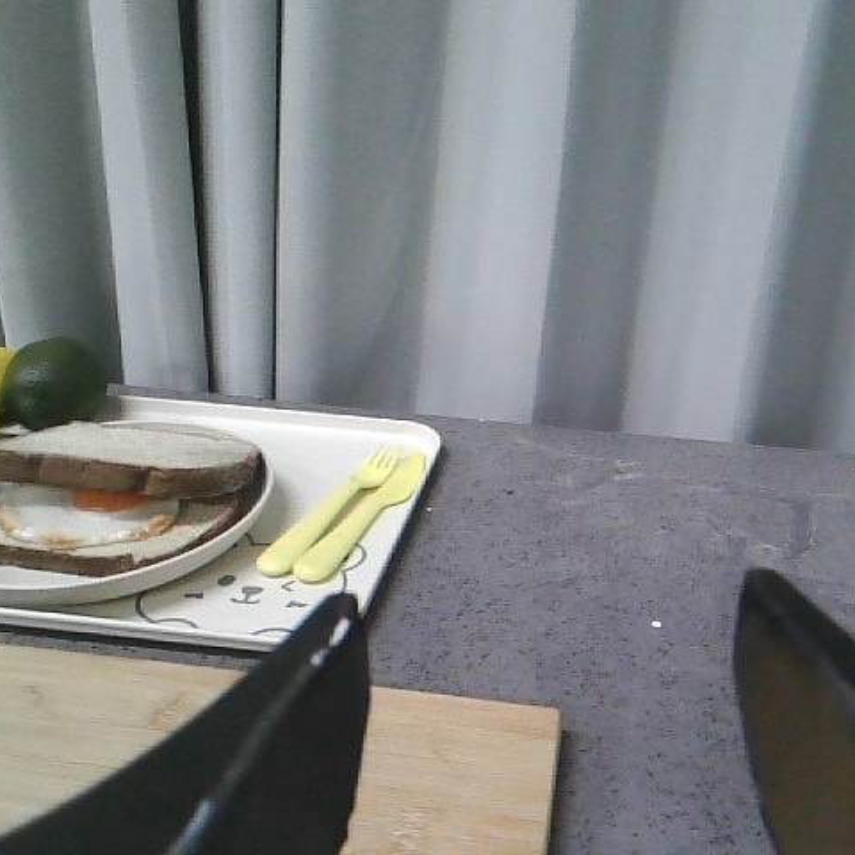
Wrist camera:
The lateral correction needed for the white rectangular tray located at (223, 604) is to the left.
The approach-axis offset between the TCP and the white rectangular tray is 12.4 inches.
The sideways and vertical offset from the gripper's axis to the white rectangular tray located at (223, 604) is 7.1 inches left and 7.9 inches down.
